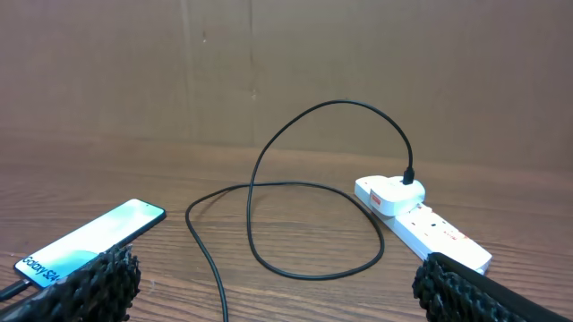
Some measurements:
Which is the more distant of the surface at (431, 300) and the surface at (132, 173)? surface at (132, 173)
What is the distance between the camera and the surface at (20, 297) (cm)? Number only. 29.6
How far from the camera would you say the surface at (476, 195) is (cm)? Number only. 47.6
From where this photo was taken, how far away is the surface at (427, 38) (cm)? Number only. 51.8
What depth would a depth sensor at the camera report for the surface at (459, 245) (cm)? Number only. 33.0
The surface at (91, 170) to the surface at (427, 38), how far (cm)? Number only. 66.6
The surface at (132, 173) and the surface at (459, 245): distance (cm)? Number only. 53.0
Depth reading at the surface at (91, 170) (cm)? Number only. 54.6
